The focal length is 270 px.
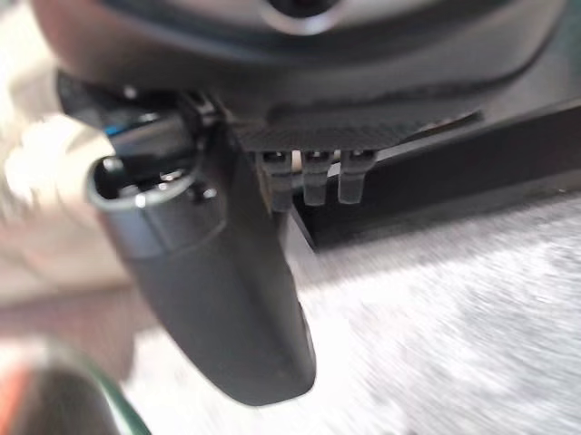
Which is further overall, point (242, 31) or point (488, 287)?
point (488, 287)

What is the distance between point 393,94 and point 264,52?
2.5 cm

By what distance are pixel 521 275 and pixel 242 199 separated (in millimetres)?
495

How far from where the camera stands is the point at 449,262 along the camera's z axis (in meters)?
0.451

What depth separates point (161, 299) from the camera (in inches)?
2.38

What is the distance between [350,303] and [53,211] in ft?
1.804

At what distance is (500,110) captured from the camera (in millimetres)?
357

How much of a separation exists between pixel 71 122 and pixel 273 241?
53.6 centimetres

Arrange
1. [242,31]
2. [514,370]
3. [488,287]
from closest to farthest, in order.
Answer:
1. [242,31]
2. [514,370]
3. [488,287]

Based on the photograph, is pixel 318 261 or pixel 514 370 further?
pixel 318 261

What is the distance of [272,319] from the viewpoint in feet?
0.226

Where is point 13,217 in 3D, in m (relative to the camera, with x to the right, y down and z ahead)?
(-0.436, -0.011, 0.429)

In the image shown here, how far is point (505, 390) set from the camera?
33.2 cm

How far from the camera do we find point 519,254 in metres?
0.418

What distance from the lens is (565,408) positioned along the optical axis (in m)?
0.299

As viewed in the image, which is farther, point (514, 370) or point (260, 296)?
point (514, 370)

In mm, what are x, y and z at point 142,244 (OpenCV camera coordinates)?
(-28, 4, 52)

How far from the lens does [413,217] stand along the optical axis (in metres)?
0.480

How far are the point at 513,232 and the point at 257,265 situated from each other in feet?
1.724

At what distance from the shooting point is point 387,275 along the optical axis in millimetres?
482

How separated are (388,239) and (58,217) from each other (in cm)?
60.0

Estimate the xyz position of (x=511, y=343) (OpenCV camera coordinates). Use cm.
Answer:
(29.4, 15.6, 35.9)

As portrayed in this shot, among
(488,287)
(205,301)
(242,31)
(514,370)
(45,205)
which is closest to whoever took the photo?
(242,31)
